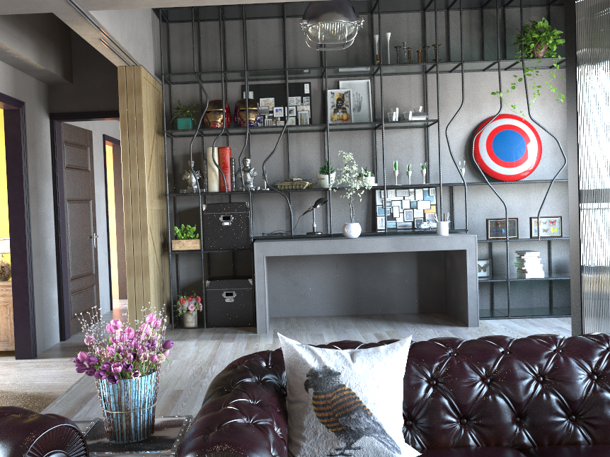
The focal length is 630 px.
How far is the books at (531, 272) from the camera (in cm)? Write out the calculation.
Edge pixels: (516, 272), (543, 270)
True size ≈ 27.9 cm
Apparent size = √((543 - 516)² + (272 - 270)²) = 27 px
Depth = focal length × true size / apparent size = 630 × 27.9 / 27 = 651.0 cm
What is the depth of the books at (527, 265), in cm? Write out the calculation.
Edge pixels: (515, 265), (543, 265)
True size ≈ 28.8 cm
Apparent size = 543 - 515 = 28 px
Depth = focal length × true size / apparent size = 630 × 28.8 / 28 = 648.0 cm
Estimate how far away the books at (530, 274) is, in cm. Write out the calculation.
Edge pixels: (516, 275), (544, 274)
True size ≈ 28.5 cm
Apparent size = √((544 - 516)² + (275 - 274)²) = 28 px
Depth = focal length × true size / apparent size = 630 × 28.5 / 28 = 641.2 cm
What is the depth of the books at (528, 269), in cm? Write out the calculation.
Edge pixels: (517, 270), (542, 267)
True size ≈ 26.4 cm
Apparent size = √((542 - 517)² + (270 - 267)²) = 25 px
Depth = focal length × true size / apparent size = 630 × 26.4 / 25 = 665.3 cm
